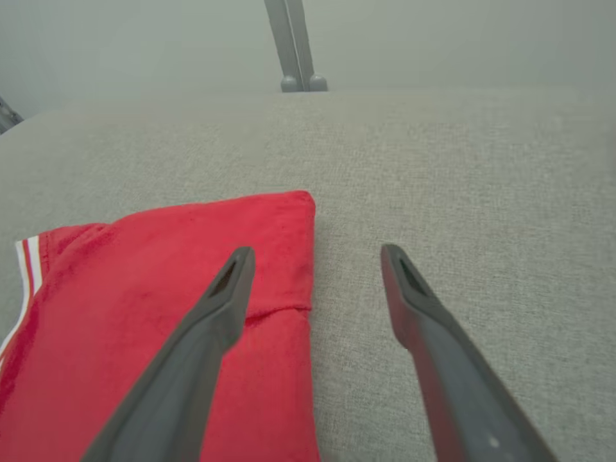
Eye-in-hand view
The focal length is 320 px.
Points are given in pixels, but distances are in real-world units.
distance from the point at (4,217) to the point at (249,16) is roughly 0.567 m
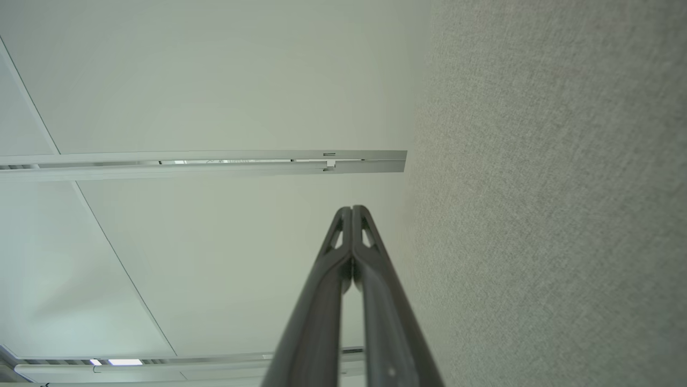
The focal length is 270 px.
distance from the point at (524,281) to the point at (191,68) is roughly 0.761 m
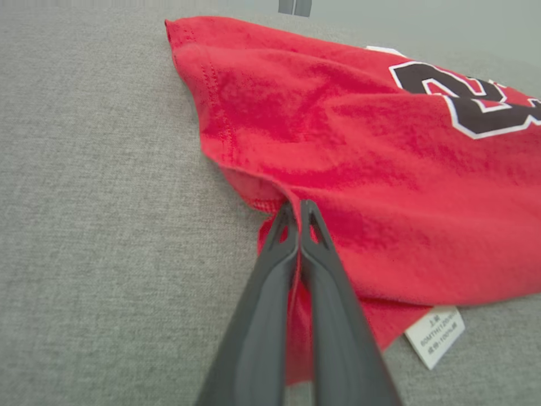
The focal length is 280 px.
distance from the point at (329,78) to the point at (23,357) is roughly 0.194 m
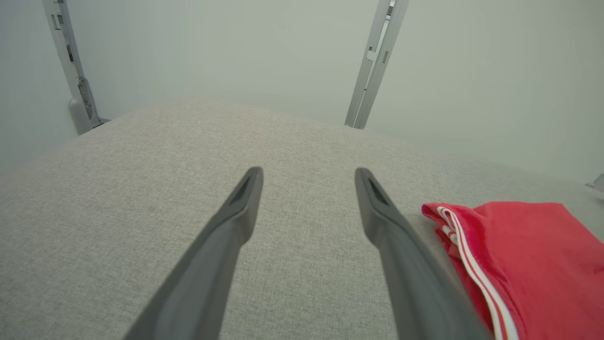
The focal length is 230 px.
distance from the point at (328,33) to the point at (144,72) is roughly 0.663 m
